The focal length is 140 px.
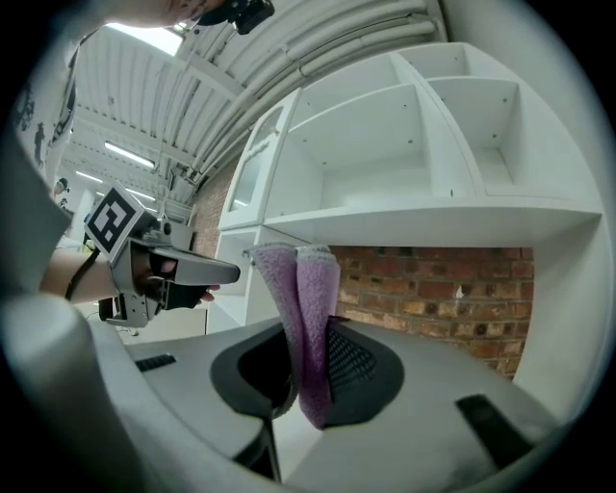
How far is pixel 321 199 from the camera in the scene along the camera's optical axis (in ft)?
1.88

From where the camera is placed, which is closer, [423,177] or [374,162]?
[423,177]

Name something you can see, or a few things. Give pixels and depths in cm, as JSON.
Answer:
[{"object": "purple terry cloth", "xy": [310, 309], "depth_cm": 8.7}]

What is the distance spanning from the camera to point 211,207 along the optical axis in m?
1.79

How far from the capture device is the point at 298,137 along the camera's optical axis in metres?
0.42

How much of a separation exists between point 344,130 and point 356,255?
1.374 ft

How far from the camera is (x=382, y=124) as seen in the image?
31.5 cm

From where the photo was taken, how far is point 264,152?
0.45 metres

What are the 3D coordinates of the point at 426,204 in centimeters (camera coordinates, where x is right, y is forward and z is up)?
(15.2, 15.2, 5.1)

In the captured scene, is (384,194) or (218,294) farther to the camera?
(218,294)

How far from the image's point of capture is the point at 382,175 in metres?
0.43

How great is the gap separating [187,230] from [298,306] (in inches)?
106.21

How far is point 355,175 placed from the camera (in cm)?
49.8

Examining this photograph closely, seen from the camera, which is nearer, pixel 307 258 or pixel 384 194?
pixel 307 258

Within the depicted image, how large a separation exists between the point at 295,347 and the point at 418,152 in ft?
1.96

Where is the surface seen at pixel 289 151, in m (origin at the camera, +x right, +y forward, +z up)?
(-0.062, 0.423, 0.302)

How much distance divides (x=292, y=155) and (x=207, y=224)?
1.83m

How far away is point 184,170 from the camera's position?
2.47 meters
